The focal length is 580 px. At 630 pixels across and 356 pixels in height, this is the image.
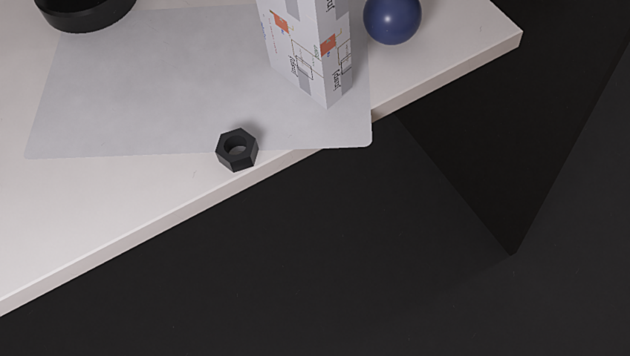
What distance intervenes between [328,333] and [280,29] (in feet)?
3.267

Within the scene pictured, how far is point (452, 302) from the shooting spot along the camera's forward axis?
4.736ft

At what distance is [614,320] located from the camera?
4.554 feet

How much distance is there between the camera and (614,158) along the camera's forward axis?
5.272ft

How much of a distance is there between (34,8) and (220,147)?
0.370 metres

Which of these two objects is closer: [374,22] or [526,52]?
[374,22]

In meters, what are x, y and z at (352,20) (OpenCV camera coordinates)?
(0.045, -0.191, 0.707)

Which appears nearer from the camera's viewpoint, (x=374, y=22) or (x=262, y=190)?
(x=374, y=22)

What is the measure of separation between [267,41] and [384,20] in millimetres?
129

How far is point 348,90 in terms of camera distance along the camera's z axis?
649mm

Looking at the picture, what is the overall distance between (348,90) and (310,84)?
0.153 ft

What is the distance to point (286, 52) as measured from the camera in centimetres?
62.1

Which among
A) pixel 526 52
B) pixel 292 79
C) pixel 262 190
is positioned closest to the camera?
pixel 292 79

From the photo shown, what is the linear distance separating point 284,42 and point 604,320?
1.168m

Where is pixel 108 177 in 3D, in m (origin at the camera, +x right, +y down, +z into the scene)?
(-0.220, 0.000, 0.623)

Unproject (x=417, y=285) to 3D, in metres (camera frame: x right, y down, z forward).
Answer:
(0.260, 0.271, 1.474)

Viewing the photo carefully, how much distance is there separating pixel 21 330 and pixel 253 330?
60.8cm

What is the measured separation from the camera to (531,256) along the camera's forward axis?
1.486 m

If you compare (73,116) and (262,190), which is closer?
(73,116)

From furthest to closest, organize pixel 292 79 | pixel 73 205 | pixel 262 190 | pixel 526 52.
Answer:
pixel 262 190
pixel 526 52
pixel 292 79
pixel 73 205

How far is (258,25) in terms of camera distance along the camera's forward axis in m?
0.716

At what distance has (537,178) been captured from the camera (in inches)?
46.96

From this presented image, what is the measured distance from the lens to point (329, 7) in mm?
528
